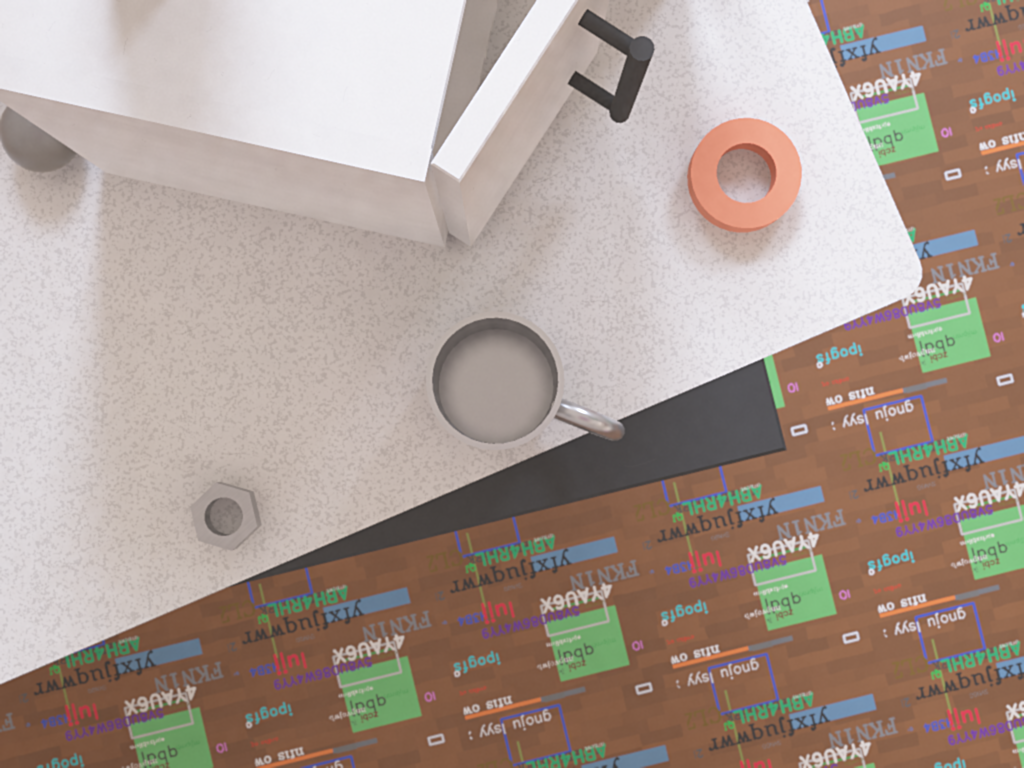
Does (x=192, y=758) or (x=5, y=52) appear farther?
(x=192, y=758)

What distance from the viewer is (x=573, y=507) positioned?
159.8cm

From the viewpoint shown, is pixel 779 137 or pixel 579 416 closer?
pixel 579 416

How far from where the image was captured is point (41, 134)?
2.854 feet

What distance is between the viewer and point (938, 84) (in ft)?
5.29

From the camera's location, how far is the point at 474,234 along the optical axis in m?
0.88

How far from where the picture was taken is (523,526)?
62.90 inches

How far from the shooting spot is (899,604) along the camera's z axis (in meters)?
1.60

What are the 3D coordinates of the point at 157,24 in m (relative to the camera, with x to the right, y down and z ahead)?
(-0.144, -0.146, 0.683)

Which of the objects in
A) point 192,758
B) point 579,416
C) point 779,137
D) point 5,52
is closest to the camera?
point 5,52

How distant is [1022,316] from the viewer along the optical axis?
5.270 ft

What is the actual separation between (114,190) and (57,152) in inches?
1.69

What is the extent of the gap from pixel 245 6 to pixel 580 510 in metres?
0.97

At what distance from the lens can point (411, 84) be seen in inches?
26.86

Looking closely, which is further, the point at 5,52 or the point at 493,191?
the point at 493,191

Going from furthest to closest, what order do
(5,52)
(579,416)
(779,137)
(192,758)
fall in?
(192,758), (779,137), (579,416), (5,52)

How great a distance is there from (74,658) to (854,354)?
31.26 inches

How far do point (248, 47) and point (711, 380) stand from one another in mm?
340

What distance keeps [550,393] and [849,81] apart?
0.83 m

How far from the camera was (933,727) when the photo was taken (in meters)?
1.59

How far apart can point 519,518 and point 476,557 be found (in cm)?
5.5

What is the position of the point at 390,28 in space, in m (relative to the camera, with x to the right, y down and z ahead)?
(-0.049, -0.144, 0.683)

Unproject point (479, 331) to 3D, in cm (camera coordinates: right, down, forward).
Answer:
(-1.7, -2.8, 90.4)
